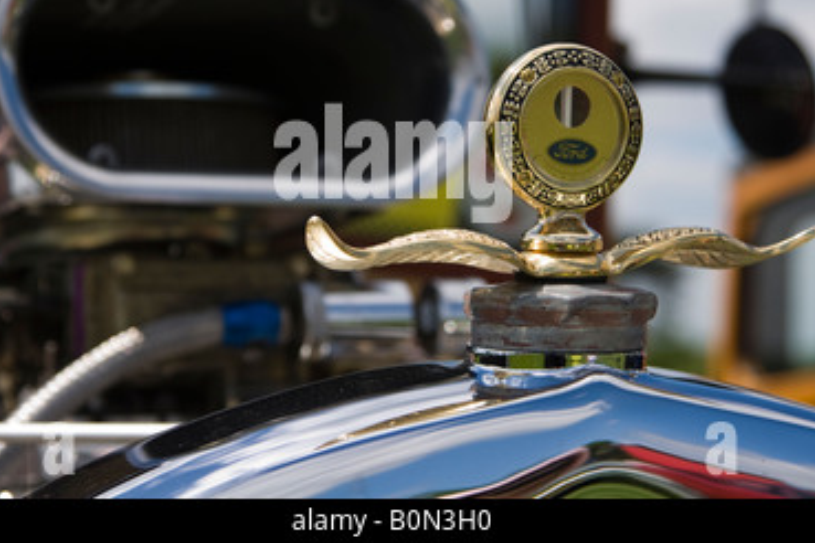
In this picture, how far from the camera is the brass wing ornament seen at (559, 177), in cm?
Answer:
94.1 cm
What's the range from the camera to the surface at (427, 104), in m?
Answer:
1.246 m
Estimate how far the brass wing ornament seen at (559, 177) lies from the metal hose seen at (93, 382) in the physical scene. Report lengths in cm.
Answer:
35.0 cm
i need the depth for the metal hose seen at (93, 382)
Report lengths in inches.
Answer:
46.2 in
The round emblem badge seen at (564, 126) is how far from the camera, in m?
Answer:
0.938 m
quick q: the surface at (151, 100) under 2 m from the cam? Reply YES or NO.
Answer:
YES
